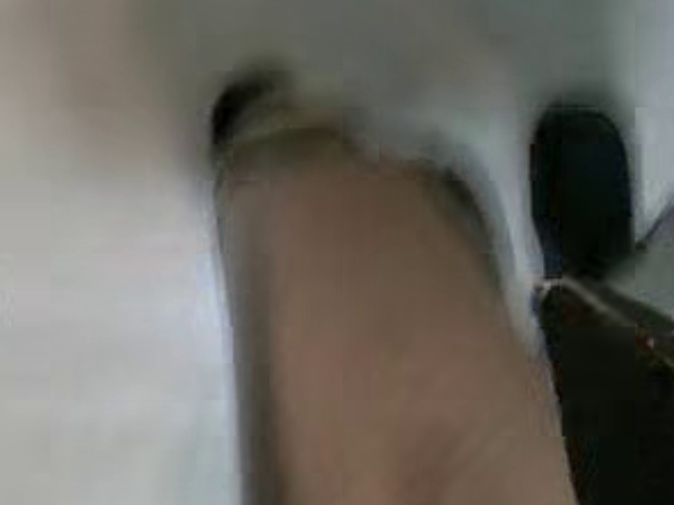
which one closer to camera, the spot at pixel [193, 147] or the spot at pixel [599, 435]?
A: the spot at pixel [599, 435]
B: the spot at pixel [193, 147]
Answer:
A: the spot at pixel [599, 435]
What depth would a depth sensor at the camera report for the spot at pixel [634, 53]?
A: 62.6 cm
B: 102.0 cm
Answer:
A: 62.6 cm
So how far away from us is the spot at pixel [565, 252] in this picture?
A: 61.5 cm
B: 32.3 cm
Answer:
A: 61.5 cm
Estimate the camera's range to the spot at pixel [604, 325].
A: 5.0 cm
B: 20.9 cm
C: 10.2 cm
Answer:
C: 10.2 cm
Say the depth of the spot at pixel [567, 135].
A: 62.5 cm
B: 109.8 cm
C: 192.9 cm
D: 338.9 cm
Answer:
A: 62.5 cm
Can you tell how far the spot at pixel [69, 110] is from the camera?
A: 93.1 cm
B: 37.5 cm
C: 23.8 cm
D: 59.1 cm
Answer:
D: 59.1 cm
